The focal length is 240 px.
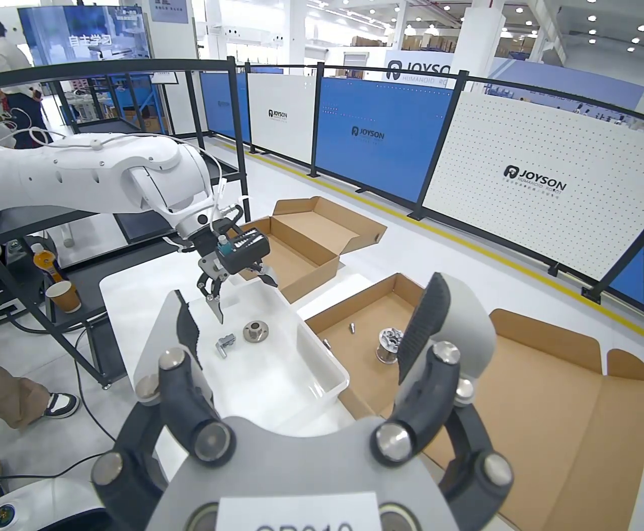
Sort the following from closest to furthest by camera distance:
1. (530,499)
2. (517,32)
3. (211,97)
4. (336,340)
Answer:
(530,499)
(336,340)
(517,32)
(211,97)

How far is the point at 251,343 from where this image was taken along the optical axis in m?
0.497

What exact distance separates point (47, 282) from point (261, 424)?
92.4cm

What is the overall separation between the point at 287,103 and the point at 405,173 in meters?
1.604

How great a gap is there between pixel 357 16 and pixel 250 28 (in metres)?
1.855

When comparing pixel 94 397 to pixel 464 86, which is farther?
pixel 464 86

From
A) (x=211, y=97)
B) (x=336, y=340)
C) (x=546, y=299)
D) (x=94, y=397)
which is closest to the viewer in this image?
(x=336, y=340)

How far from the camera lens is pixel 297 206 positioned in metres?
0.871

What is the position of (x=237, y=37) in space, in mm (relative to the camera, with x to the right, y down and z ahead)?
(-1161, -3428, 3406)

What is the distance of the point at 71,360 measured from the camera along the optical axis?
97.9cm

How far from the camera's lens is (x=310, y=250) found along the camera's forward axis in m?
0.727

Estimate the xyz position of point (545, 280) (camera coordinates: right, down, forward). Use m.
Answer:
(1.551, 0.104, 1.542)

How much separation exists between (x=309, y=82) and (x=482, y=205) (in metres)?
2.022

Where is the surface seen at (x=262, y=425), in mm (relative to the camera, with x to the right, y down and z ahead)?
(-84, 258, 387)

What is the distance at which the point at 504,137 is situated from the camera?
58.98 inches

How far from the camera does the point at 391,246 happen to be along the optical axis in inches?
68.83

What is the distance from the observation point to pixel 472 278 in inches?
59.73

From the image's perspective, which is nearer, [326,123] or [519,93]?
[519,93]

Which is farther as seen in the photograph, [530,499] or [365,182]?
[365,182]

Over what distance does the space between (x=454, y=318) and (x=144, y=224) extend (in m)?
2.006

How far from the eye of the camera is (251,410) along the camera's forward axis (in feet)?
1.329

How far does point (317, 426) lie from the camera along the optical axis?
1.280 ft

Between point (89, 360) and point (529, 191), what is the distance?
8.446ft
